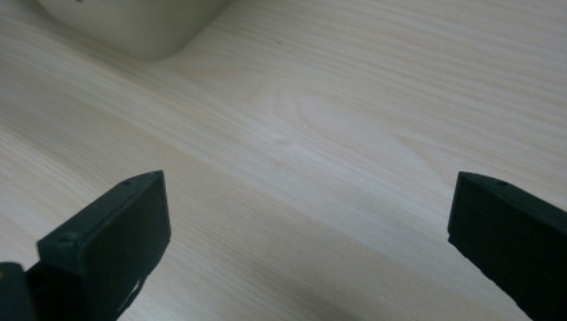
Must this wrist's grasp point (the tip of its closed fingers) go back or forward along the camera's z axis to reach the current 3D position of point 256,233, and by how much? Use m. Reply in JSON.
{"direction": "forward", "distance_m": 0.041}

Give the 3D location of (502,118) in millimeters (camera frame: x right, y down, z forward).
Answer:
(137, -26, 180)

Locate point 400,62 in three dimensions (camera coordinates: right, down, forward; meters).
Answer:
(0.084, -0.070, 0.206)

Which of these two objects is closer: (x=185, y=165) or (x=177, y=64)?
(x=185, y=165)

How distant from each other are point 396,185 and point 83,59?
0.795 ft

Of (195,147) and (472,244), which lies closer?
(472,244)

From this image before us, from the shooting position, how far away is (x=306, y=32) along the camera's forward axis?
0.225 meters

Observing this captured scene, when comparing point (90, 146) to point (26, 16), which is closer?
point (90, 146)

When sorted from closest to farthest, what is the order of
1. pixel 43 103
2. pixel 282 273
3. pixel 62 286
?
pixel 62 286, pixel 282 273, pixel 43 103

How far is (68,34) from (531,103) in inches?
13.57

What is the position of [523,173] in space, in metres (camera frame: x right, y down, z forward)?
(0.136, 0.007, 0.163)

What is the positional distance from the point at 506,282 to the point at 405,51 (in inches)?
7.15

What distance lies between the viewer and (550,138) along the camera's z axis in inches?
6.78

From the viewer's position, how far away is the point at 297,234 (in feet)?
0.499

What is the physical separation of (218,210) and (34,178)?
0.384 ft

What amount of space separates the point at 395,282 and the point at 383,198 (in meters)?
0.043

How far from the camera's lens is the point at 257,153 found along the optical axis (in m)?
0.176

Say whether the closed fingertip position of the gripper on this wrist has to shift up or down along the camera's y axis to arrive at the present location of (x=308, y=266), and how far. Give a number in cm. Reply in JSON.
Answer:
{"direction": "down", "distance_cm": 4.7}

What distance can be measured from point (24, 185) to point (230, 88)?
13.8cm

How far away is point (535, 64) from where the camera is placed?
199 mm

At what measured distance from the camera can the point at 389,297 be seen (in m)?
0.137

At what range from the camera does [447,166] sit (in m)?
0.167

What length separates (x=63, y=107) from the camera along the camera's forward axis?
0.656 ft

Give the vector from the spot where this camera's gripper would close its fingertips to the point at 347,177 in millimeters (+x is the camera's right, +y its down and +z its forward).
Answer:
(28, 3, 54)

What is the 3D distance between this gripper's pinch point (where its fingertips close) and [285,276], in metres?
0.060

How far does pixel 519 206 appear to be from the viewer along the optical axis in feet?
0.216

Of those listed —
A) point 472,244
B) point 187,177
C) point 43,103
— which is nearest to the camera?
point 472,244
